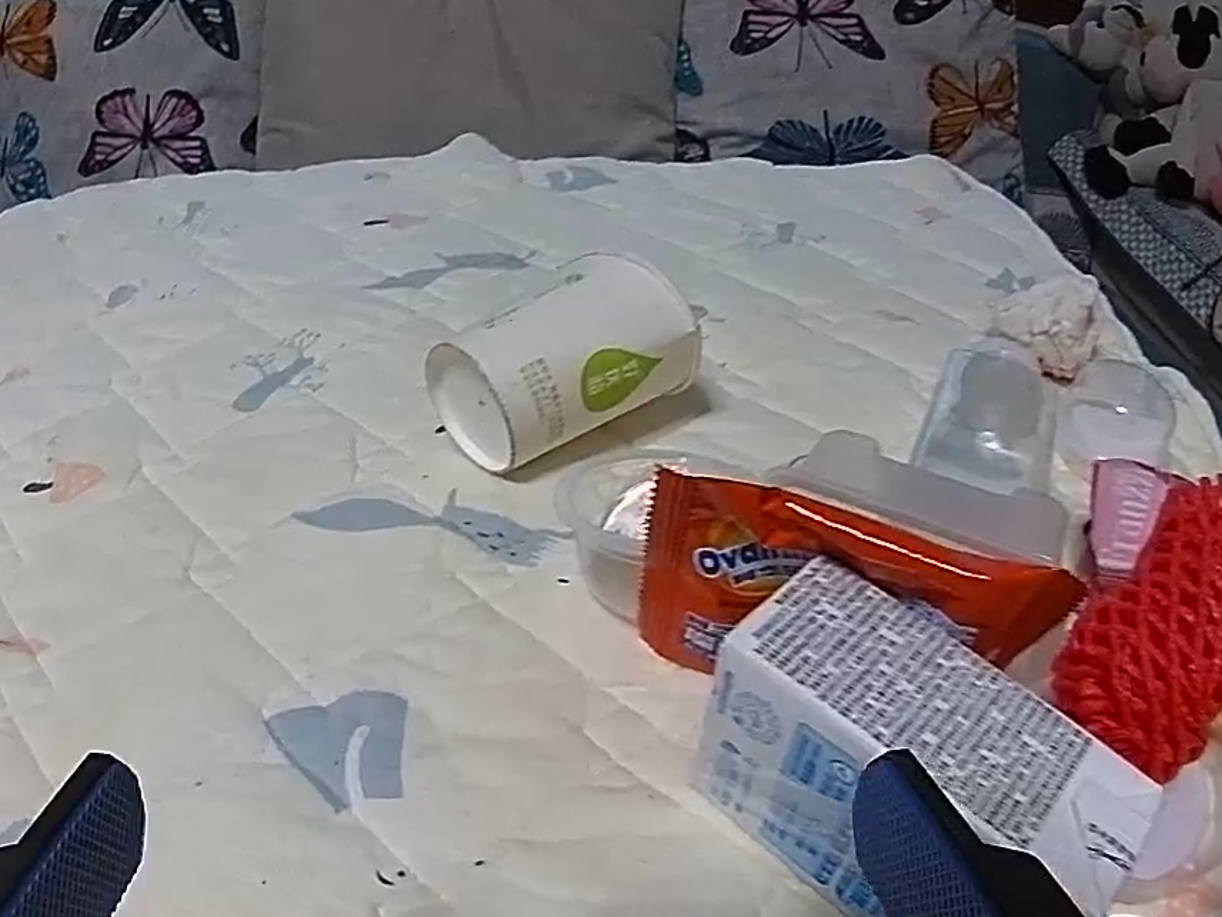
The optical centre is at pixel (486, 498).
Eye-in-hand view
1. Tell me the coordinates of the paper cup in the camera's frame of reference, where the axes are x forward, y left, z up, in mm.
(309, -42, 61)
